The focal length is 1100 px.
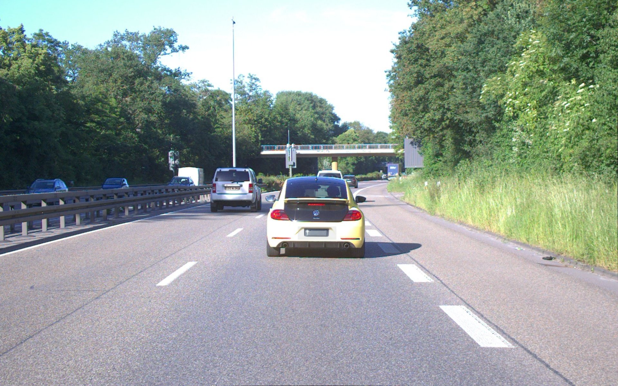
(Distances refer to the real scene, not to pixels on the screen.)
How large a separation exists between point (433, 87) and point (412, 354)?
4956 centimetres

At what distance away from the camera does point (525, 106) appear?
44560 millimetres

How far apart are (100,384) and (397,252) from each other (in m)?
13.8

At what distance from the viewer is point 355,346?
9754mm

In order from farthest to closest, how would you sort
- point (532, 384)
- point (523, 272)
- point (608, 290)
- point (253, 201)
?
1. point (253, 201)
2. point (523, 272)
3. point (608, 290)
4. point (532, 384)

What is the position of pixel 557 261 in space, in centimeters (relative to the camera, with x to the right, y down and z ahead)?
(452, 129, 1988)

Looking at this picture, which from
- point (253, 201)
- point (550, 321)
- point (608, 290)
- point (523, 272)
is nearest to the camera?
point (550, 321)

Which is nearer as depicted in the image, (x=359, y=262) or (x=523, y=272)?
(x=523, y=272)

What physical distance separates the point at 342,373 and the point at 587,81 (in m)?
26.0

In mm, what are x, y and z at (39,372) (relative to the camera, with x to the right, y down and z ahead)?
(-2021, 1379, 8328)

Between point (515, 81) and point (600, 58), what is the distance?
12.2 metres

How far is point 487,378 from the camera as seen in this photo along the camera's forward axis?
839 cm

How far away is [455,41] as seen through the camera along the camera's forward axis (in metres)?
54.6

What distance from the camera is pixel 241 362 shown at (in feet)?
29.3

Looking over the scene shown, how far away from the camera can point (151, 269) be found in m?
17.1

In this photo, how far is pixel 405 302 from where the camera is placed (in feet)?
43.0

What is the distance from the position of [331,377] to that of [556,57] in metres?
29.6

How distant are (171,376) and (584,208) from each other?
1399 cm

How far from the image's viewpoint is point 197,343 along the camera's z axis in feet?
32.3

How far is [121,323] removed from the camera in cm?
1110

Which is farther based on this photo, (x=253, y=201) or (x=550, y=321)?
(x=253, y=201)

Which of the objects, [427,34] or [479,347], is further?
[427,34]

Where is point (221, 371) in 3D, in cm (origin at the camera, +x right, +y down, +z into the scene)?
(-66, 140, 852)
